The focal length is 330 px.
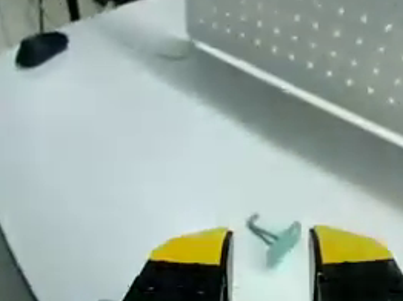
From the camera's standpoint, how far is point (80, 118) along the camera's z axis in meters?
0.371

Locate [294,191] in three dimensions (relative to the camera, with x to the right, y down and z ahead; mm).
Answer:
(83, 39, 290)

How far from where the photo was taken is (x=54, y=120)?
371 millimetres

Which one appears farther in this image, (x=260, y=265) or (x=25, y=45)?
(x=25, y=45)

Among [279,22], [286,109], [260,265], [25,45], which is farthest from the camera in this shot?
[25,45]

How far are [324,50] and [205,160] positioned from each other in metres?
0.175

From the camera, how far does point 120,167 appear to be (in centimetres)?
31.8

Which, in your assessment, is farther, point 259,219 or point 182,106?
point 182,106

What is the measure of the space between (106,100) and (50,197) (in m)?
0.153

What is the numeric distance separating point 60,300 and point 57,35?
16.42 inches

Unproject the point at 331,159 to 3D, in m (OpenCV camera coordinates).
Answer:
(0.130, 0.012, 0.314)

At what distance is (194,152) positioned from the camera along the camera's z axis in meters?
0.330

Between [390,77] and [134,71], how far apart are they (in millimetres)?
328

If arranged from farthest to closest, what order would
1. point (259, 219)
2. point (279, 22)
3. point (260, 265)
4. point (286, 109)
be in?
point (286, 109), point (279, 22), point (259, 219), point (260, 265)

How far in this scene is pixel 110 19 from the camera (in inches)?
22.67

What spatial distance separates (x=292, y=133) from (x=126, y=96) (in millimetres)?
207

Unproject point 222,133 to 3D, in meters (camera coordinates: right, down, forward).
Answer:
(0.022, -0.019, 0.350)

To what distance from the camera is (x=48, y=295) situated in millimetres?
223

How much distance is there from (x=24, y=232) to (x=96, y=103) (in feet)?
0.625

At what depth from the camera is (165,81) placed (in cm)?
42.1

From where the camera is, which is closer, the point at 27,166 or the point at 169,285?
the point at 169,285

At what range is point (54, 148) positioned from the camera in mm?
338

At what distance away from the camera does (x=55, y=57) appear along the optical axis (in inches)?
18.83
